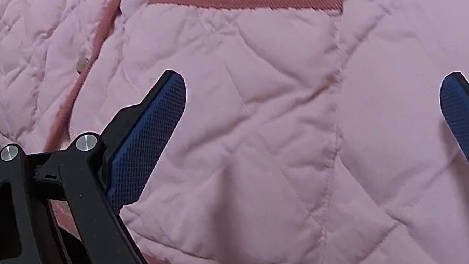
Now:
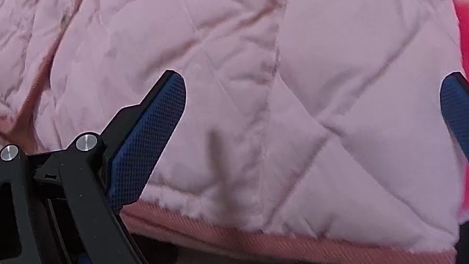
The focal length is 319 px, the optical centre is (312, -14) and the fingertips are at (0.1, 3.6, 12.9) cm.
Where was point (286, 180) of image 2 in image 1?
[349, 262]
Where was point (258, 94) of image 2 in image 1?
[319, 181]
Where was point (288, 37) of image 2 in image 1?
[348, 119]
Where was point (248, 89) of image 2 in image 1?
[309, 176]
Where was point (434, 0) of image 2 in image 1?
out of view
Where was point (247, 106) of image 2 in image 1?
[309, 193]
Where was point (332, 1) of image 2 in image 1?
[396, 84]
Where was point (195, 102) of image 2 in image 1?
[253, 190]
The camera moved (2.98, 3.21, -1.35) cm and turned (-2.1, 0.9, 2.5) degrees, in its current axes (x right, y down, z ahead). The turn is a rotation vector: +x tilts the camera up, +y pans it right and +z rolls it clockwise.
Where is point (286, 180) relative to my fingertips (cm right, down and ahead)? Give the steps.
In image 1: (349, 262)
Lens distortion: too large to triangulate
Depth ≈ 11.2 cm
Right of the camera ≈ -1.1 cm
Down from the camera ≈ 7.9 cm
From the fingertips = (right, down, depth) - fingertips = (-1.1, 7.9, 11.2) - (0.1, 3.6, 12.9) = (-1.2, 4.3, -1.7) cm
Between the fingers? no
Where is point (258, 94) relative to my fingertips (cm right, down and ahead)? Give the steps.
In image 1: (319, 181)
Lens distortion: too large to triangulate
Depth ≈ 13.7 cm
Right of the camera ≈ -2.5 cm
Down from the camera ≈ 4.9 cm
From the fingertips = (right, down, depth) - fingertips = (-2.5, 4.9, 13.7) - (0.1, 3.6, 12.9) = (-2.6, 1.3, 0.8) cm
Between the fingers? maybe
